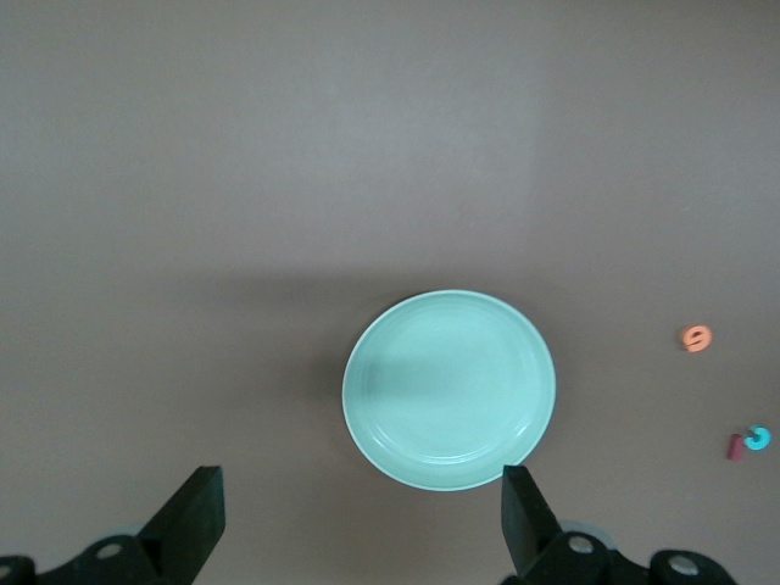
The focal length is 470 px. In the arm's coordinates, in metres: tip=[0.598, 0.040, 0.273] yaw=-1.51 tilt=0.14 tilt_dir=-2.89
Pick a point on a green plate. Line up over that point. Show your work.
Green plate: at (447, 389)
Going straight down, the gripper lands at: (374, 295)
Gap right in the image ≈ 0.069 m
Gap up in the image ≈ -0.094 m
Image right, in the arm's axes = (cos(yaw), sin(yaw)) = (cos(-1.51), sin(-1.51)) = (0.061, -0.998)
Image up, in the arm's axes = (-sin(yaw), cos(yaw)) = (0.998, 0.061)
Move = gap right · image right + gap up · image up = 0.069 · (0.061, -0.998) + (-0.094) · (0.998, 0.061) = (-0.090, -0.075) m
Target = tip + move = (0.598, 0.040) + (-0.090, -0.075) = (0.508, -0.035) m
Length of the move = √((-0.090)² + (-0.075)²) = 0.117 m
Lined up before moving (within 0.02 m)? 0.117 ≥ 0.02, so no
